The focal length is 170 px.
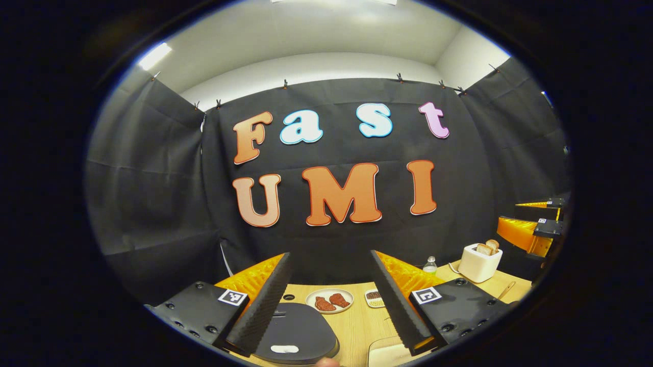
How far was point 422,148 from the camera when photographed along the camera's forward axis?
694 mm

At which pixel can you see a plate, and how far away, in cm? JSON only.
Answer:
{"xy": [329, 300], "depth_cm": 53.1}

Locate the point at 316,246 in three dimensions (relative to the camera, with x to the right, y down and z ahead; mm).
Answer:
(-54, 349, 755)

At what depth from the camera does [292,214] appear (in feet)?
2.599

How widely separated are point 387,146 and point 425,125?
27.7 cm

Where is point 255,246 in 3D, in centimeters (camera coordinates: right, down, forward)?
(-41.8, 41.4, 83.2)

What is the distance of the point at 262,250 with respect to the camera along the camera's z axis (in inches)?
32.23

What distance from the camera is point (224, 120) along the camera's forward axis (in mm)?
944

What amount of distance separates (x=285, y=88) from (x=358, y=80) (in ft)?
1.596

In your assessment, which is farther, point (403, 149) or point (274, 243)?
point (274, 243)

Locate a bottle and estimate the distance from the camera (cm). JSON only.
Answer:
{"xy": [430, 265], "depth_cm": 45.3}

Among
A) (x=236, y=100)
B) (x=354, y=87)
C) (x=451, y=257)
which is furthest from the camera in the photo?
(x=236, y=100)

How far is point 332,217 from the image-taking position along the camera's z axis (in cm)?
75.3

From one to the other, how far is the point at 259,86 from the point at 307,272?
1521 millimetres

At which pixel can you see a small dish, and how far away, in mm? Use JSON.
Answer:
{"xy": [374, 301], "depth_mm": 476}

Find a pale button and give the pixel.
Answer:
[284, 349]

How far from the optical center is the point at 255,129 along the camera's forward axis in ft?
2.927

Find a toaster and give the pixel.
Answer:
(479, 262)

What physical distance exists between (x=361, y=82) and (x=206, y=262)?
1.571 m

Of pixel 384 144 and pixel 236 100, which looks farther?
pixel 236 100

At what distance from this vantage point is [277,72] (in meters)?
1.015

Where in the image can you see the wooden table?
[357,326]

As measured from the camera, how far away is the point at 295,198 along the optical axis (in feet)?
2.602
